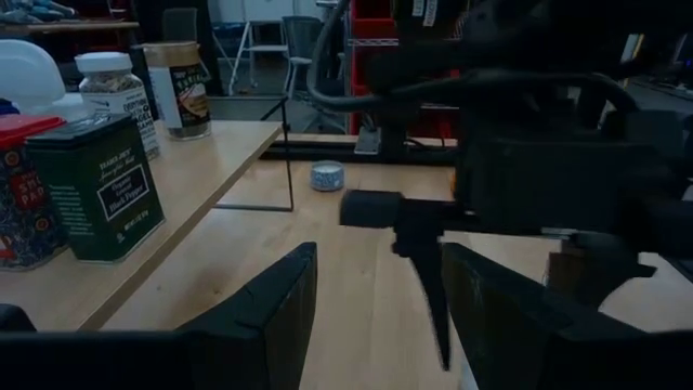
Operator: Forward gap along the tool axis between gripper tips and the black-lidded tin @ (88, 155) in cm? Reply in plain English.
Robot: Approx. 9.7 centimeters.
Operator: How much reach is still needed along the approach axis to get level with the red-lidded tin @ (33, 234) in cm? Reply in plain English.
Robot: That'd be 9.5 centimeters.
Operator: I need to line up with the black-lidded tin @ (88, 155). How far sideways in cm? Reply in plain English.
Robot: Should be 15.8 centimeters left.
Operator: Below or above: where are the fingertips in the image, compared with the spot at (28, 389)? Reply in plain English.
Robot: In the image, the fingertips are above the spot at (28, 389).
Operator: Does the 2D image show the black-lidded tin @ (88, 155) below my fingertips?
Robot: No.
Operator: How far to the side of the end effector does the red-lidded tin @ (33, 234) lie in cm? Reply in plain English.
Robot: I'd say 20.4 centimeters left.
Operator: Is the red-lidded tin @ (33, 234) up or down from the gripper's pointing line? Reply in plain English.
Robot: Shift down.
